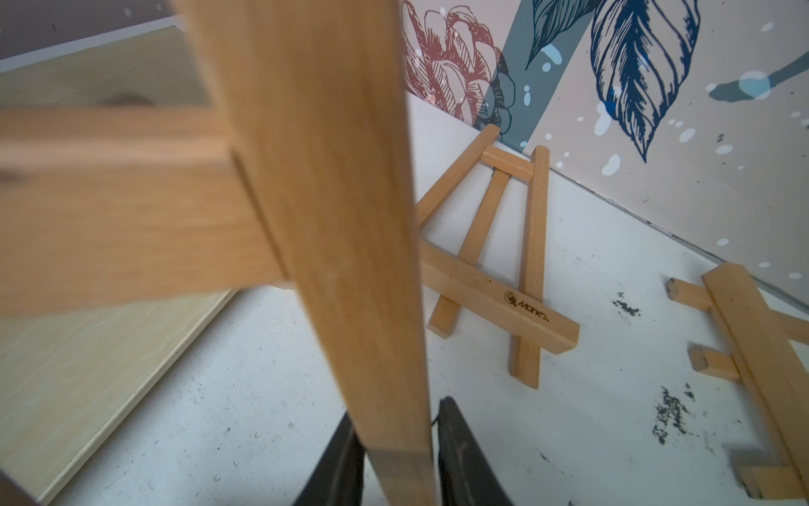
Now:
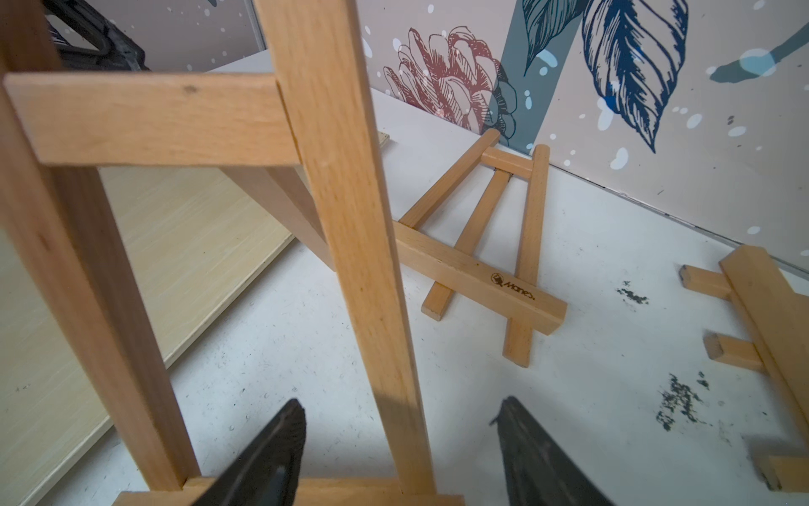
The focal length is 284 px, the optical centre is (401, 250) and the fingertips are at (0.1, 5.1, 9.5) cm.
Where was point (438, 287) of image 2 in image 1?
[444, 301]
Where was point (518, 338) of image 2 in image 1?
[528, 357]
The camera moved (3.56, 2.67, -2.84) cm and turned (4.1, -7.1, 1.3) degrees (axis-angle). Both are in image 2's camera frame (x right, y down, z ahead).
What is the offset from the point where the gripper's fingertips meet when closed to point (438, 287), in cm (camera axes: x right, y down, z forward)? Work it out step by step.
Same point in image 1: (444, 301)
Lens distortion: small
Without the rotation = (444, 301) rotated by (-4.1, 7.1, -1.3) degrees = (483, 323)
Disparity in x = 483 − 438 = 45 px
Pixels from centre = 483 − 401 = 82 px
Depth = (focal length × move right − pixels from centre × move ahead) ÷ disparity = (284 × 3.56 − 82 × (-2.84)) ÷ 45 = (1011.04 − (-232.88)) ÷ 45 = 1243.92 ÷ 45 = 27.6 cm
Right of the camera ≈ 3.6 cm
Down from the camera ≈ 3.4 cm
From the fingertips = (right, down, depth) − fingertips = (3.6, 3.4, 27.6) − (0.1, 5.1, 9.5) = (3.5, -1.7, 18.1) cm
Would closing now pinch that exact spot? no
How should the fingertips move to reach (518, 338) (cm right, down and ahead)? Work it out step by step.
Same point in image 1: (528, 357)
Lens distortion: small
Without the rotation = (528, 357) rotated by (-4.1, 7.1, -1.3) degrees = (581, 386)
Disparity in x = 581 − 518 = 63 px
Pixels from centre = 581 − 401 = 180 px
Depth = (focal length × move right − pixels from centre × move ahead) ÷ disparity = (284 × 3.56 − 180 × (-2.84)) ÷ 63 = (1011.04 − (-511.2)) ÷ 63 = 1522.24 ÷ 63 = 24.2 cm
Right of the camera ≈ 9.9 cm
Down from the camera ≈ 7.0 cm
From the fingertips = (right, down, depth) − fingertips = (9.9, 7.0, 24.2) − (0.1, 5.1, 9.5) = (9.8, 1.9, 14.7) cm
Would closing now pinch that exact spot? no
